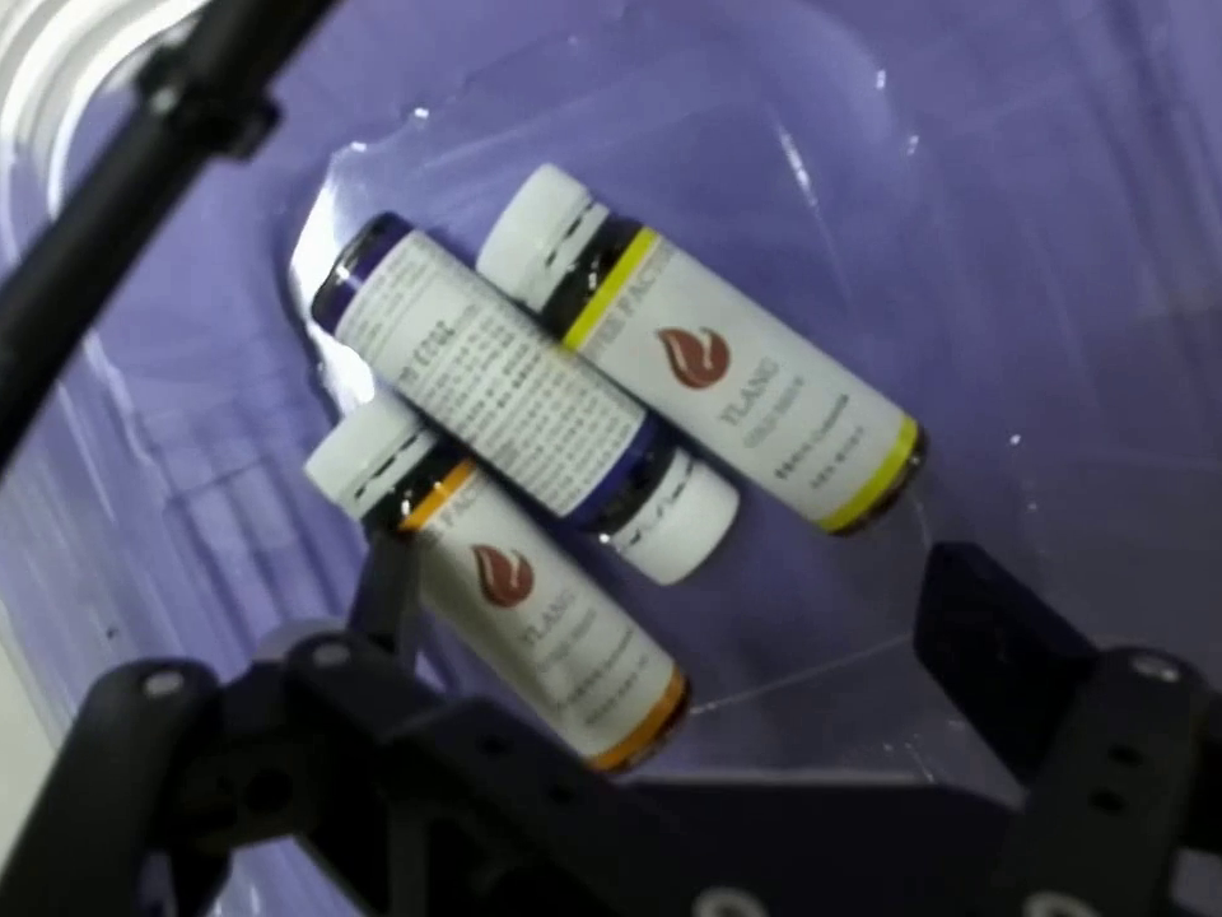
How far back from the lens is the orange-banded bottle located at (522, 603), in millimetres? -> 156 millimetres
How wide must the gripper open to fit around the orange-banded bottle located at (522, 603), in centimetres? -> 2.3 centimetres
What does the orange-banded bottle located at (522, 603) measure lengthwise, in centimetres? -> 7.7 centimetres
